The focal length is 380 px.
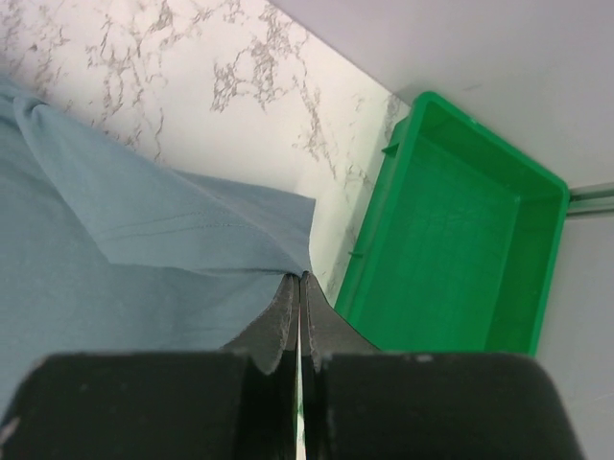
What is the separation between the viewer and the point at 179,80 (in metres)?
0.35

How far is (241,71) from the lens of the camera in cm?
37.8

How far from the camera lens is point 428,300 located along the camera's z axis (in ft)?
1.46

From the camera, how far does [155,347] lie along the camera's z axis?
33.2 centimetres

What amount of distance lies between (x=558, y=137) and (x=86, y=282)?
1.605 feet

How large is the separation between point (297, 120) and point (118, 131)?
17.4 centimetres

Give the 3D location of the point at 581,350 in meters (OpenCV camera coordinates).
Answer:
(0.296, 0.128, 0.398)

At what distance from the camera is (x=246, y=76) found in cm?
37.9

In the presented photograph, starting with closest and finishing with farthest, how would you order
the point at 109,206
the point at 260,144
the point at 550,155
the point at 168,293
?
the point at 109,206
the point at 168,293
the point at 260,144
the point at 550,155

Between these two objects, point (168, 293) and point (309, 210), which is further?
point (309, 210)

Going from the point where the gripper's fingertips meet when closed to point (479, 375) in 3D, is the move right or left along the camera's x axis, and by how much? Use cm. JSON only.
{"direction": "right", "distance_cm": 1.7}

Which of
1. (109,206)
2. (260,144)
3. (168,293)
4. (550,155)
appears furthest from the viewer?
(550,155)

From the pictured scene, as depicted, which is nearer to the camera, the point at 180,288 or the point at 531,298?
the point at 180,288

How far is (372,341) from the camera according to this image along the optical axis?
41.3cm

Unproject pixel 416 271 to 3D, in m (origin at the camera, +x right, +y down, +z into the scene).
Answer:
(0.131, 0.048, 0.442)

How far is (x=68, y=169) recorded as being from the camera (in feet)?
0.97

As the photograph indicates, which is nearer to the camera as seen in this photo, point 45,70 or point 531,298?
point 45,70

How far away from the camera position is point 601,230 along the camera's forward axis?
438 mm

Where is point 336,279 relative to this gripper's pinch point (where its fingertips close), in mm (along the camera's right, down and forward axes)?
(35, 31, 254)

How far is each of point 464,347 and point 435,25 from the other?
0.36m

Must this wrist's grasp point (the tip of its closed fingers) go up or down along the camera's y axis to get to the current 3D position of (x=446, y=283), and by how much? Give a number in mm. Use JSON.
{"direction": "down", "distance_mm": 43}

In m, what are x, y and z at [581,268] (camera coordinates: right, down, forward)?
(0.326, 0.045, 0.437)

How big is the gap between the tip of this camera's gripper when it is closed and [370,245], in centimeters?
21.9

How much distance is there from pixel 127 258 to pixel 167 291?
46 mm

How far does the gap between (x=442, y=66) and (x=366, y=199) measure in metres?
0.16

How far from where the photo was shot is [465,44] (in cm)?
34.5

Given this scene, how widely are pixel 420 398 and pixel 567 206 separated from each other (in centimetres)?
53.2
